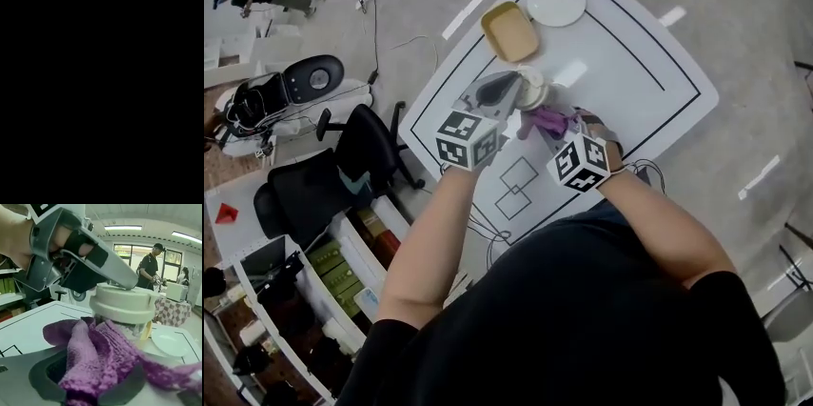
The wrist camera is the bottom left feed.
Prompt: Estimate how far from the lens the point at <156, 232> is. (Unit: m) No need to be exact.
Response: 3.0

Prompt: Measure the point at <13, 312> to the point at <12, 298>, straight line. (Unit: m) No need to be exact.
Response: 0.4

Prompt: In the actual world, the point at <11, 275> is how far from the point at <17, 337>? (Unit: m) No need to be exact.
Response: 1.7

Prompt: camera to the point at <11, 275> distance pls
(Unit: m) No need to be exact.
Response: 1.1

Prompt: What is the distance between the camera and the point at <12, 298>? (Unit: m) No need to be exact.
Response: 1.0

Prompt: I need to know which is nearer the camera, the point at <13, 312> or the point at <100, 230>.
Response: point at <13, 312>

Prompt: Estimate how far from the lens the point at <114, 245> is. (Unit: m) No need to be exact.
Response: 4.6

